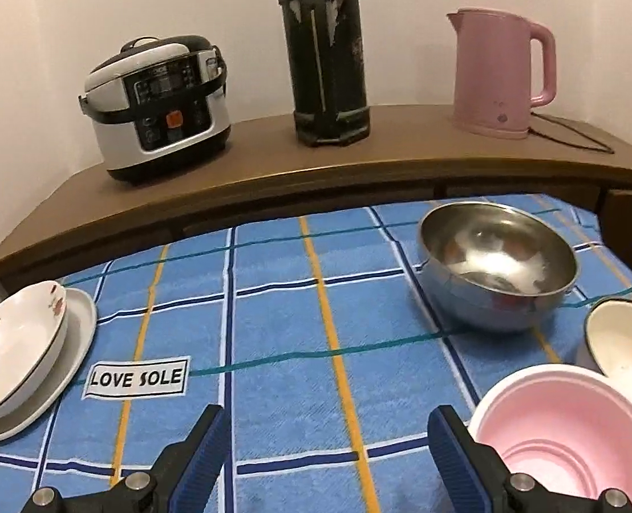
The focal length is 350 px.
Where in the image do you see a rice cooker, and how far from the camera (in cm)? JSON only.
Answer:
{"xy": [158, 109], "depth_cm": 40.5}

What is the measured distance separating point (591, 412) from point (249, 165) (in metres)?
0.448

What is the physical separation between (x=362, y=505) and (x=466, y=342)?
0.458 feet

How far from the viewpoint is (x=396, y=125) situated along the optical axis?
0.572m

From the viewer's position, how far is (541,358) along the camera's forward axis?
21.0 centimetres

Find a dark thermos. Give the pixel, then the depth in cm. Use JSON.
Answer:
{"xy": [324, 40], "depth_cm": 38.7}

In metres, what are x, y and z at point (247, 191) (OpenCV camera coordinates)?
(-0.082, -0.080, 0.412)

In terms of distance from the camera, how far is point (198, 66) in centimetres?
41.9

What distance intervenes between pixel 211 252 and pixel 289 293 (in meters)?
0.119

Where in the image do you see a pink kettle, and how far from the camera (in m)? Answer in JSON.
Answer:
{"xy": [501, 74], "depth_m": 0.464}

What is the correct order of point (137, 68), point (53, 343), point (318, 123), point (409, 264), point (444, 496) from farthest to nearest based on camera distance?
point (318, 123) → point (137, 68) → point (409, 264) → point (53, 343) → point (444, 496)

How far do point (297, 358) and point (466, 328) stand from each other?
129mm

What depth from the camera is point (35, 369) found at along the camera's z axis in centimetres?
20.4

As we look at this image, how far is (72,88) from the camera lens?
603mm

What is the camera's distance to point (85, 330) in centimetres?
28.3

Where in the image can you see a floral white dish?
[7,345]

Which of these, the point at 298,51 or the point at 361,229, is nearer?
the point at 361,229

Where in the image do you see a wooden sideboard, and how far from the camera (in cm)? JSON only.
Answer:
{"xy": [267, 177], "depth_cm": 40.9}

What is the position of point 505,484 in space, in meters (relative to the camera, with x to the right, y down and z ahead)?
(0.045, 0.052, 0.061)

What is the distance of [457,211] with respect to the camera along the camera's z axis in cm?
27.9

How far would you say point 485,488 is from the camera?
61mm

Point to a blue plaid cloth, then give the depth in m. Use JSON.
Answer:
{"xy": [267, 325], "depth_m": 0.265}

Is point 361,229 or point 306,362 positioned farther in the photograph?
point 361,229
